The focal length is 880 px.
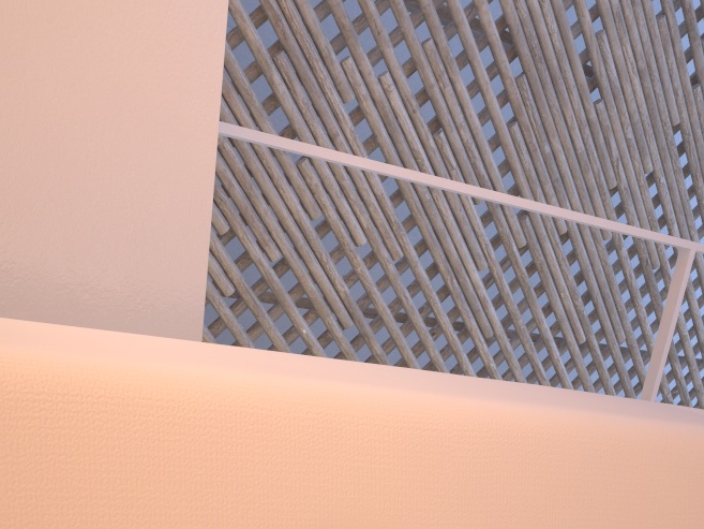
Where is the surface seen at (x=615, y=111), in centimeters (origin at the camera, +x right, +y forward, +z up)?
(81, 312, 43)

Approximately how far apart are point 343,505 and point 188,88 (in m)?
0.42

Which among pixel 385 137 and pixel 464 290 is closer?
pixel 385 137

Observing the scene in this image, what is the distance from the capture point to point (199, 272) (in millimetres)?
708

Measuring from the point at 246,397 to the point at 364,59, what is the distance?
2347mm

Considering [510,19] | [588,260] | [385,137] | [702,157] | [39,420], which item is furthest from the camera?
[702,157]

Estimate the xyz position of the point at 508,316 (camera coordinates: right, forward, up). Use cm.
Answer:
(51, 306, -15)

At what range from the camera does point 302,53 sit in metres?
2.56

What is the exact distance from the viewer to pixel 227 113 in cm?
244

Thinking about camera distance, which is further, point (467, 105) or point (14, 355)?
point (467, 105)

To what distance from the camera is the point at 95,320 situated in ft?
2.22

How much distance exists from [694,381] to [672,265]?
1.51 feet

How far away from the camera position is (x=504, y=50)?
287 centimetres

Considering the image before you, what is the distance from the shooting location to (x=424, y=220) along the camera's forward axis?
2.76 meters

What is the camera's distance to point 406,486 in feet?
1.17

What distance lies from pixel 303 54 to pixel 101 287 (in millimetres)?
1940

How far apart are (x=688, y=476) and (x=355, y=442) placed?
0.19 meters

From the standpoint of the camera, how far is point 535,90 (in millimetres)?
2943

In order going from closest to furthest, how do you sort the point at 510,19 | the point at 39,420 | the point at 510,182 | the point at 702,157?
the point at 39,420 < the point at 510,19 < the point at 702,157 < the point at 510,182

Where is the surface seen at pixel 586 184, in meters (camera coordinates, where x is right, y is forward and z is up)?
(0.74, 3.10, 0.23)

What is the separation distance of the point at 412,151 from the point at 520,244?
473 mm

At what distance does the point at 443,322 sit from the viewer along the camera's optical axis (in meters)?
2.84

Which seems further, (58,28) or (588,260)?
(588,260)
